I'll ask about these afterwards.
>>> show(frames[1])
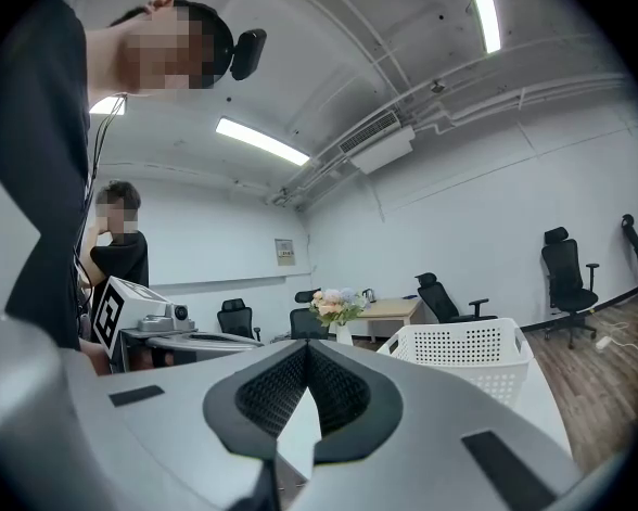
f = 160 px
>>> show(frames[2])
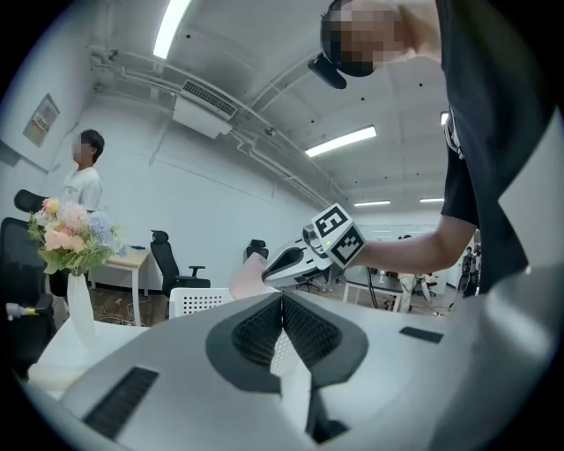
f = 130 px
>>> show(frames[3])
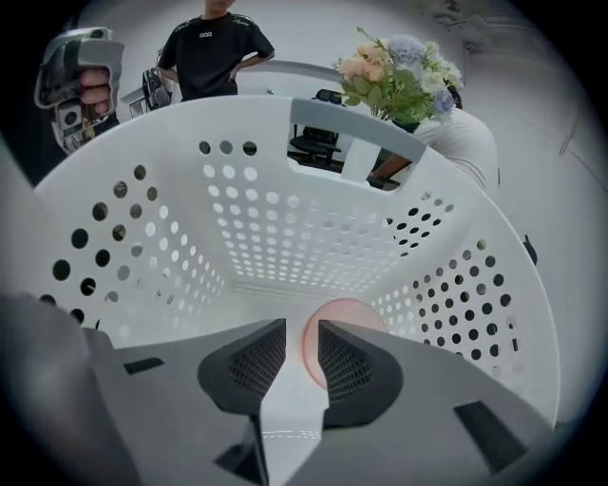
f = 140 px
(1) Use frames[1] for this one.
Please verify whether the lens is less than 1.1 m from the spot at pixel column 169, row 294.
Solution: no
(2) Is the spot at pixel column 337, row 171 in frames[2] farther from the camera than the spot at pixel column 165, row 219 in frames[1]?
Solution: yes
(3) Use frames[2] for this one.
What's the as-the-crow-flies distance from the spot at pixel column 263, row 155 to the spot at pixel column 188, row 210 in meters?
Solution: 1.74 m
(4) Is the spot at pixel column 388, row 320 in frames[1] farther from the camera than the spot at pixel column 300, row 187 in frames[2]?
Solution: no
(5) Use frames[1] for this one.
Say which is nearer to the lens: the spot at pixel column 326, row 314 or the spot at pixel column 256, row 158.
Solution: the spot at pixel column 326, row 314
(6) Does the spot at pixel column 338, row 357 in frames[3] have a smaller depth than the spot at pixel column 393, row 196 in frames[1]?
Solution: yes
